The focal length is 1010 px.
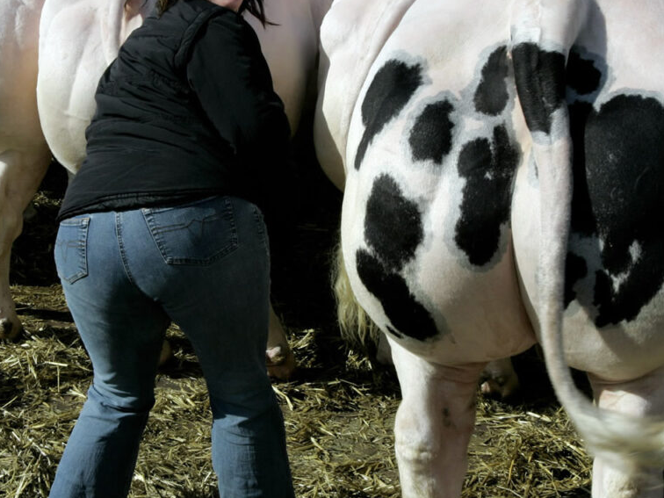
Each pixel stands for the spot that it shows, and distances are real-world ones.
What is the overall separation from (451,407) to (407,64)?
3.03 ft

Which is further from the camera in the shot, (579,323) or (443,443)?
(443,443)

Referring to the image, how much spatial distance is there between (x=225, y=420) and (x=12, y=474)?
3.76 feet

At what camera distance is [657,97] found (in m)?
2.16

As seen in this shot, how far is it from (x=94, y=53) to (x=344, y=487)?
187 centimetres

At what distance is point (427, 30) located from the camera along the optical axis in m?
2.45

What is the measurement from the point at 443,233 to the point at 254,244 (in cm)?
53

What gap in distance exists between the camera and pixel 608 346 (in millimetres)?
2245

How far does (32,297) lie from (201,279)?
127 inches

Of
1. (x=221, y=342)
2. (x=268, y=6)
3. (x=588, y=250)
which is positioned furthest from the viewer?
(x=268, y=6)

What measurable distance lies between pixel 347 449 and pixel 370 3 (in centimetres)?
169

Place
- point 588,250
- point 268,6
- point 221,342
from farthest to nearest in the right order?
point 268,6 → point 221,342 → point 588,250

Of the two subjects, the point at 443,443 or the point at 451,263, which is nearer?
the point at 451,263

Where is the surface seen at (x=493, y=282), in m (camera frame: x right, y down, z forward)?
(0.36, 0.08, 2.28)

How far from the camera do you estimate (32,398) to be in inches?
169

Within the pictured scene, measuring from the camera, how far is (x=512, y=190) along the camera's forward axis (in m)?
2.23

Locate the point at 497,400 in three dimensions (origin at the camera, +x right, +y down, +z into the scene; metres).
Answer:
(0.69, 0.63, 4.25)

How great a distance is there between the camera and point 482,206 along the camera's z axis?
2226 millimetres

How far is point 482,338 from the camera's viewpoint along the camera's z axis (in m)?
2.40

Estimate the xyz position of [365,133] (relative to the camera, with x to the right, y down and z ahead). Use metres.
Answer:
(0.08, -0.28, 2.46)

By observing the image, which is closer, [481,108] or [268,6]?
[481,108]

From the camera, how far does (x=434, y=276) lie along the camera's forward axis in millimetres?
2296

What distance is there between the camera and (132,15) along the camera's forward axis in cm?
387
